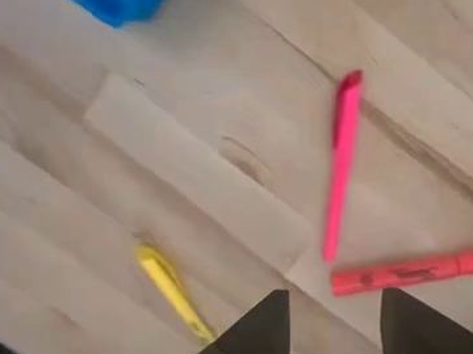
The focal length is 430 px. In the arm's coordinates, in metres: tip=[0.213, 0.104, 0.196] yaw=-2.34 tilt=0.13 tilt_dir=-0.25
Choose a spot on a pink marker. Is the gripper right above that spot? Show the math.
Pink marker: at (339, 165)
Spot straight below the gripper: (331, 189)
Error right in the picture ~ 0.005 m
Error up in the picture ~ 0.018 m
Picture right, in the arm's axes = (cos(yaw), sin(yaw)) = (cos(-2.34), sin(-2.34)) = (-0.696, -0.718)
Picture up, in the arm's axes = (-sin(yaw), cos(yaw)) = (0.718, -0.696)
Move = error right * picture right + error up * picture up = 0.005 * (-0.696, -0.718) + 0.018 * (0.718, -0.696) = (0.009, -0.016) m
Target = tip + move = (0.213, 0.104) + (0.009, -0.016) = (0.222, 0.088) m
Length of the move = sqrt(0.009**2 + (-0.016)**2) = 0.018 m
Lined up (within 0.02 m)? 0.018 < 0.02, so yes
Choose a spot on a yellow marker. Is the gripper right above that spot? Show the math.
Yellow marker: at (172, 290)
Spot straight below the gripper: (331, 189)
Error right in the picture ~ -0.120 m
Error up in the picture ~ -0.079 m
Picture right, in the arm's axes = (cos(yaw), sin(yaw)) = (cos(-2.34), sin(-2.34)) = (-0.696, -0.718)
Picture up, in the arm's axes = (-sin(yaw), cos(yaw)) = (0.718, -0.696)
Move = error right * picture right + error up * picture up = -0.120 * (-0.696, -0.718) + (-0.079) * (0.718, -0.696) = (0.027, 0.141) m
Target = tip + move = (0.213, 0.104) + (0.027, 0.141) = (0.240, 0.245) m
Length of the move = sqrt(0.027**2 + 0.141**2) = 0.144 m
Lined up (within 0.02 m)? 0.144 >= 0.02, so no
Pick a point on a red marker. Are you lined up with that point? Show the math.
Red marker: at (414, 272)
Spot straight below the gripper: (331, 189)
Error right in the picture ~ 0.063 m
Error up in the picture ~ -0.058 m
Picture right, in the arm's axes = (cos(yaw), sin(yaw)) = (cos(-2.34), sin(-2.34)) = (-0.696, -0.718)
Picture up, in the arm's axes = (-sin(yaw), cos(yaw)) = (0.718, -0.696)
Move = error right * picture right + error up * picture up = 0.063 * (-0.696, -0.718) + (-0.058) * (0.718, -0.696) = (-0.085, -0.005) m
Target = tip + move = (0.213, 0.104) + (-0.085, -0.005) = (0.128, 0.099) m
Length of the move = sqrt((-0.085)**2 + (-0.005)**2) = 0.085 m
Lined up (within 0.02 m)? 0.085 >= 0.02, so no
